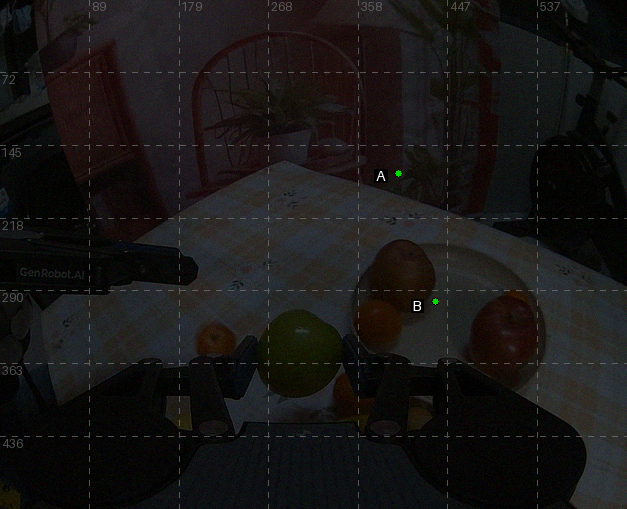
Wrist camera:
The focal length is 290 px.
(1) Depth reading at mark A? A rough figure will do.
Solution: It's roughly 77 centimeters from the lens.
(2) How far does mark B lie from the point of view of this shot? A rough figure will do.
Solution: I'd say 27 centimeters.
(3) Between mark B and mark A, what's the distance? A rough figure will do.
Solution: It's about 61 centimeters.
